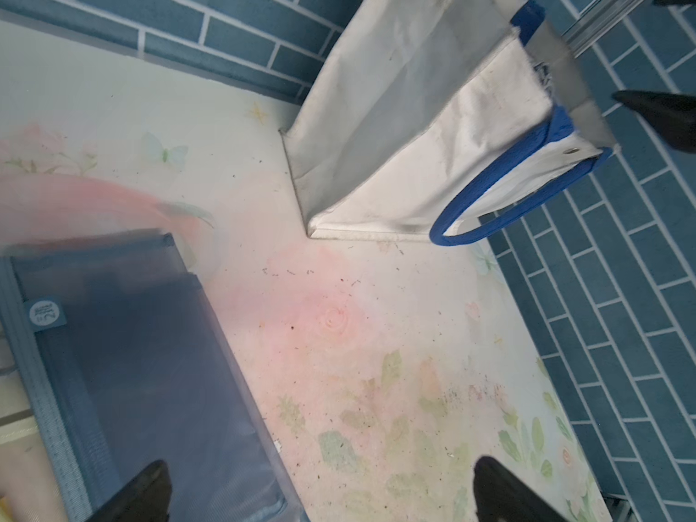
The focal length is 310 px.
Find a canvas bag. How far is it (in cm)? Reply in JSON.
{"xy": [431, 133], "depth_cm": 26.7}
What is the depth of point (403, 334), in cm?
40.0
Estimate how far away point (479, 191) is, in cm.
29.7
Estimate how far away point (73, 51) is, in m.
0.298
